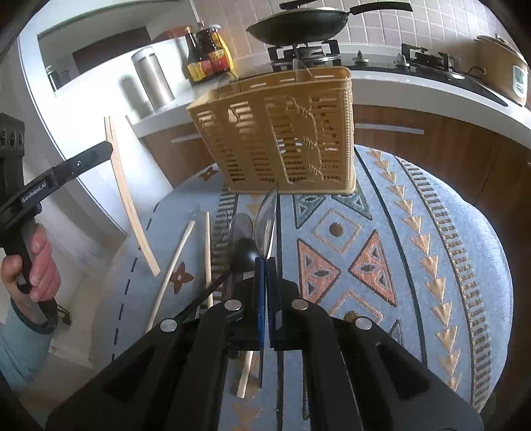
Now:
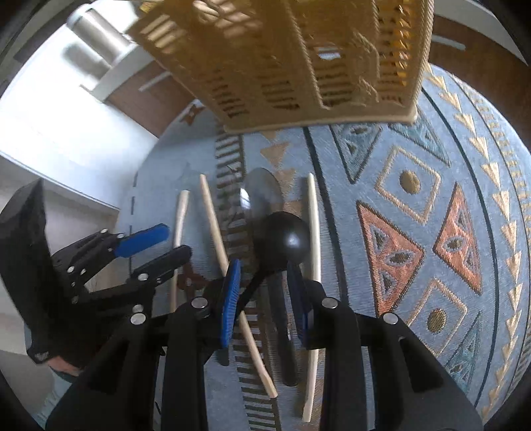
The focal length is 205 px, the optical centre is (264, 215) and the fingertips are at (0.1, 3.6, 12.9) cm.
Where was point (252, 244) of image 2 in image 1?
[228, 257]
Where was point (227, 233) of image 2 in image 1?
[214, 250]
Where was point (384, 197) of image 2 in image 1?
[316, 237]
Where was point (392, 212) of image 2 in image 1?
[320, 246]
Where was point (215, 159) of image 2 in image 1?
[218, 206]
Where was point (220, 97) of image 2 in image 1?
[230, 167]
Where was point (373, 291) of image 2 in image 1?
[301, 291]
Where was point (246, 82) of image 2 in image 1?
[246, 161]
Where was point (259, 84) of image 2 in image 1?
[253, 163]
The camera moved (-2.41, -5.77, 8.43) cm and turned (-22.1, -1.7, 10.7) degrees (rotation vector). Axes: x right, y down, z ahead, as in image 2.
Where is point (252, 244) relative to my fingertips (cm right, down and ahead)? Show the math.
Match in image 1: (228, 257)
Lens distortion: small
Without the rotation = (228, 257) rotated by (22.1, 1.7, -10.7) degrees = (235, 183)
Parallax in y = 183 − 244 = -61 px
Pixels from centre = 183 − 215 = -32 px
Depth = (focal length × move down − pixels from centre × move ahead) / parallax = (205 × (-5.77) − (-32) × 8.43) / (-61) = (-1182.85 − (-269.76)) / (-61) = -913.09 / (-61) = 15.0 cm
Right of the camera = (x − centre x) × depth / focal length = (252 − 264) × 15.0 / 205 = -0.9 cm
Down from the camera = (y − centre y) × depth / focal length = (244 − 215) × 15.0 / 205 = 2.1 cm
Offset = (right, down, depth) − fingertips = (-0.9, 2.1, 15.0) − (0.1, 3.6, 12.9) = (-1.0, -1.5, 2.1) cm
Between the fingers? no
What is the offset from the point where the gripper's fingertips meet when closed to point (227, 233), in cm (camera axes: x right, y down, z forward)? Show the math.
Match in image 1: (214, 250)
Lens distortion: small
Without the rotation = (214, 250) rotated by (22.1, 1.7, -10.7) degrees = (220, 179)
Parallax in y = 179 − 233 = -54 px
Pixels from centre = 179 − 215 = -36 px
Depth = (focal length × move down − pixels from centre × move ahead) / parallax = (205 × (-5.77) − (-36) × 8.43) / (-54) = (-1182.85 − (-303.48)) / (-54) = -879.37 / (-54) = 16.3 cm
Right of the camera = (x − centre x) × depth / focal length = (227 − 264) × 16.3 / 205 = -2.9 cm
Down from the camera = (y − centre y) × depth / focal length = (233 − 215) × 16.3 / 205 = 1.4 cm
Offset = (right, down, depth) − fingertips = (-2.9, 1.4, 16.3) − (0.1, 3.6, 12.9) = (-3.0, -2.2, 3.4) cm
Between the fingers? no
